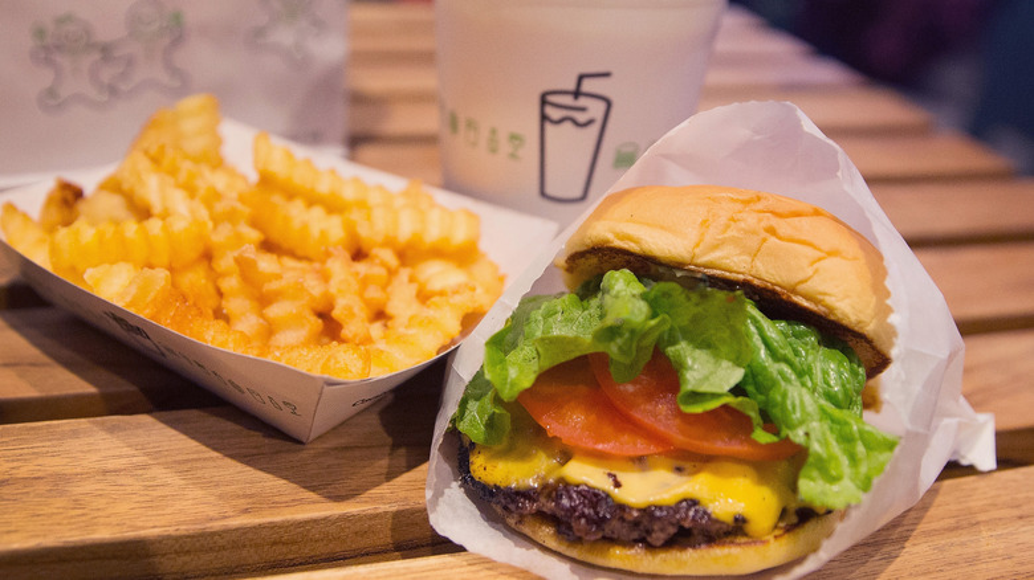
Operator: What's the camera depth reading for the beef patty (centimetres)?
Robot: around 27.4 centimetres
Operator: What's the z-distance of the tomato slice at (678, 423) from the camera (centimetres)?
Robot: around 28.3 centimetres
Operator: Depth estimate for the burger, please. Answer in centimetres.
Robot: around 27.4 centimetres
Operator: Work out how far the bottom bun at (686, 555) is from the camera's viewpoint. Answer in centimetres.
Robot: around 27.6 centimetres
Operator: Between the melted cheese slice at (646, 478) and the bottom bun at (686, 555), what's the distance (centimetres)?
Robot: around 2.4 centimetres
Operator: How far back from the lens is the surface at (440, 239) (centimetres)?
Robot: around 35.0 centimetres
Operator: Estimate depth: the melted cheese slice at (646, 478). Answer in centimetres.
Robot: around 28.0 centimetres
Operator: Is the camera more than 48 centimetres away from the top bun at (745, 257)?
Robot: no
